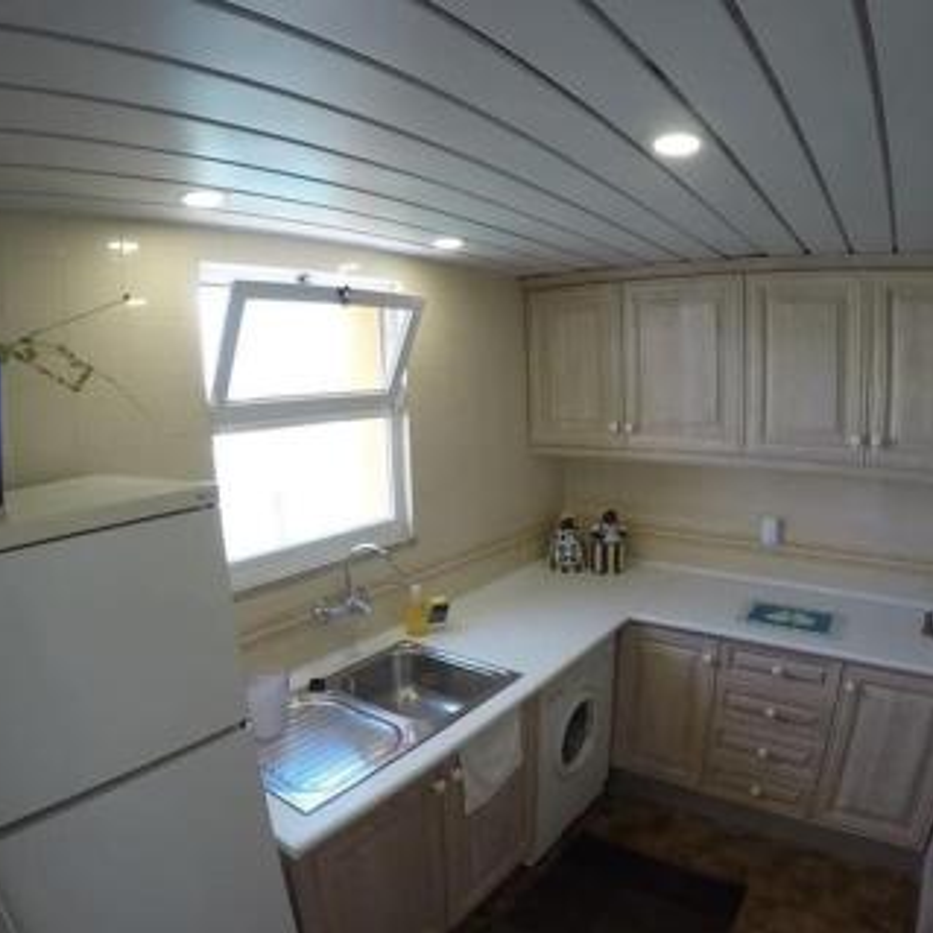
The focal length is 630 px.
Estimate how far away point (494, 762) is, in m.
1.904
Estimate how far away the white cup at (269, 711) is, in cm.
178.6
